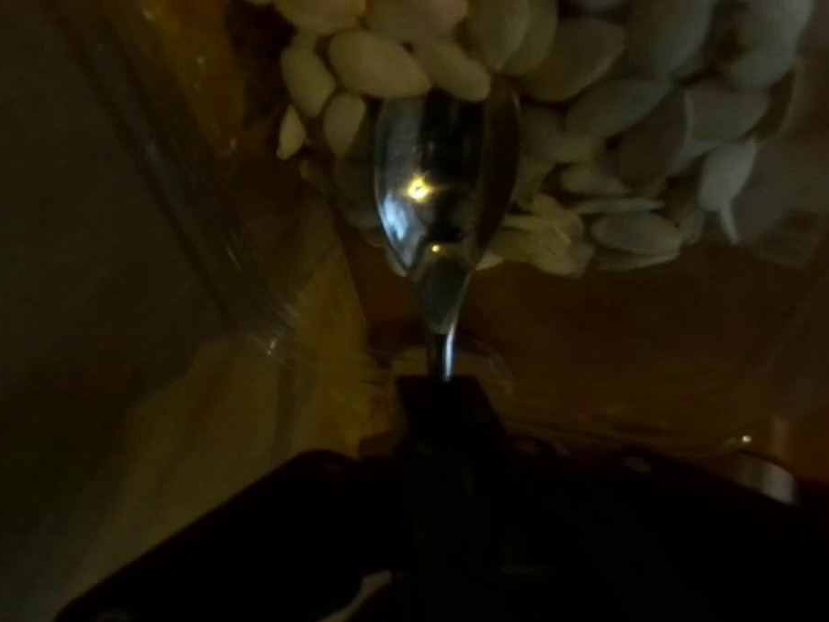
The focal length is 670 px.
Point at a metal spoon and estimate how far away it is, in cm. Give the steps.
Location: (439, 210)
Edges: (446, 92), (446, 373)
Apparent size = 373 − 92 = 281 px
Actual size ≈ 6.5 cm
Depth = focal length × actual size / apparent size = 670 × 6.5 / 281 = 15.5 cm
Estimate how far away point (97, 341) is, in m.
0.15
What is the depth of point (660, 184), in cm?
14.6
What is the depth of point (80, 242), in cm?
13.8
